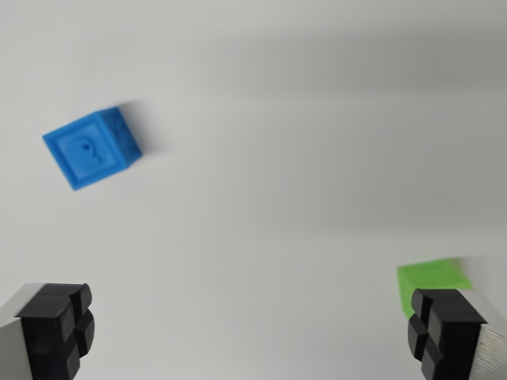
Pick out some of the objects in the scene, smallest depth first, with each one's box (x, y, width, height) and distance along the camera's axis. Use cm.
- blue cube block: [43, 107, 99, 83], 34.9 cm
- green cube block: [397, 259, 75, 59], 40.4 cm

